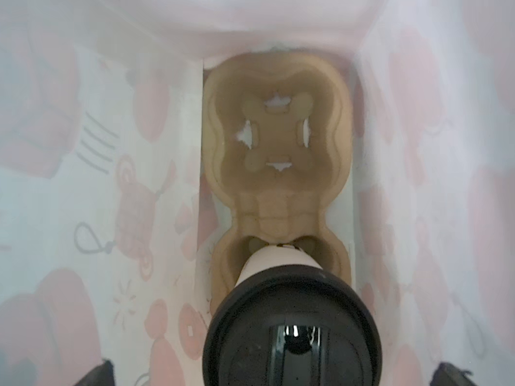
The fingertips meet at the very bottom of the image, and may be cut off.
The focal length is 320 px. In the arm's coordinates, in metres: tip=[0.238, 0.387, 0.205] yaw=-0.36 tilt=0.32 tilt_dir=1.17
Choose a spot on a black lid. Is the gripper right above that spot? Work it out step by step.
Black lid: at (292, 353)
Where the gripper would land: (265, 289)
Gap right in the image ~ 0.012 m
Gap up in the image ~ -0.022 m
Image right, in the arm's axes = (cos(yaw), sin(yaw)) = (cos(-0.36), sin(-0.36)) = (0.936, -0.352)
Image up, in the arm's axes = (-sin(yaw), cos(yaw)) = (0.352, 0.936)
Move = gap right * image right + gap up * image up = 0.012 * (0.936, -0.352) + (-0.022) * (0.352, 0.936) = (0.003, -0.025) m
New position = tip + move = (0.238, 0.387) + (0.003, -0.025) = (0.241, 0.362) m
Length of the move = sqrt(0.003**2 + (-0.025)**2) = 0.025 m
Lined up (within 0.02 m)? 0.025 >= 0.02, so no
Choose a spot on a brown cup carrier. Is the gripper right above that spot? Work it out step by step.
Brown cup carrier: at (275, 98)
Where the gripper would land: (265, 289)
Gap right in the image ~ 0.010 m
Gap up in the image ~ 0.098 m
Image right, in the arm's axes = (cos(yaw), sin(yaw)) = (cos(-0.36), sin(-0.36)) = (0.936, -0.352)
Image up, in the arm's axes = (-sin(yaw), cos(yaw)) = (0.352, 0.936)
Move = gap right * image right + gap up * image up = 0.010 * (0.936, -0.352) + 0.098 * (0.352, 0.936) = (0.044, 0.088) m
New position = tip + move = (0.238, 0.387) + (0.044, 0.088) = (0.282, 0.475) m
Length of the move = sqrt(0.044**2 + 0.088**2) = 0.098 m
Lined up (within 0.02 m)? 0.098 >= 0.02, so no
